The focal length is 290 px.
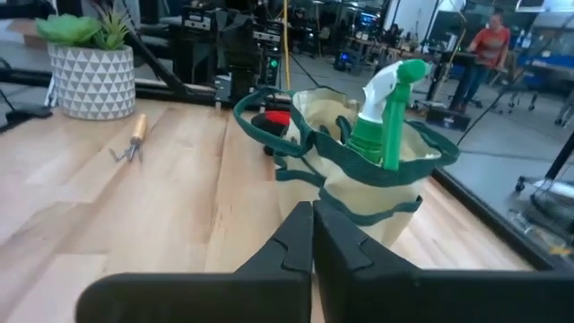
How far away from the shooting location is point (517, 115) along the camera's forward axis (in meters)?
5.424

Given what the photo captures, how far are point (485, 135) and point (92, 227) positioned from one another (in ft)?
15.771

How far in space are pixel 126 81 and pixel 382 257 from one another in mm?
604

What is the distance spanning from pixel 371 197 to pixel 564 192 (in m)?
2.951

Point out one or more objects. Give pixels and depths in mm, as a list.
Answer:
- spray bottle [386,113]: 213 mm

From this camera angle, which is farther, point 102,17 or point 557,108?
point 557,108

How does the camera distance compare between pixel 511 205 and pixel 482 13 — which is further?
pixel 482 13

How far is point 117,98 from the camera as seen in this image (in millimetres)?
540

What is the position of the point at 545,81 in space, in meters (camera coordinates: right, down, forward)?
(4.973, -1.563, 5.501)

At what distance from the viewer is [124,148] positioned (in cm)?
46.4

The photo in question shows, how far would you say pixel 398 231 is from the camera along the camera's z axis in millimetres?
262

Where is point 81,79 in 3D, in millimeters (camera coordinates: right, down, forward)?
(-351, -144, 495)

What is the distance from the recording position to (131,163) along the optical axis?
42.6 centimetres

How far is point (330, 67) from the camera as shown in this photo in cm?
613.0

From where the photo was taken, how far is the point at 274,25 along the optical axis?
20.31 inches

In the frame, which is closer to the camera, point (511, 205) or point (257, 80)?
point (257, 80)

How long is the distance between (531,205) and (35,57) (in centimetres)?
567.3

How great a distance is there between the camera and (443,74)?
429.7cm
